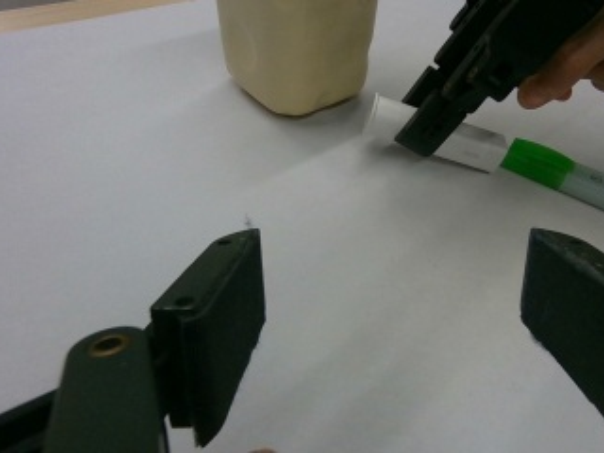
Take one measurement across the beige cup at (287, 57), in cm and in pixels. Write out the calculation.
Physical size ≈ 9.6 cm
Edges: (225, 57), (367, 57)
Size in the image = 367 - 225 = 142 px
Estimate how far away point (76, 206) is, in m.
0.212
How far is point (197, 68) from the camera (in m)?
0.315
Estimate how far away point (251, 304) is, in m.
0.091
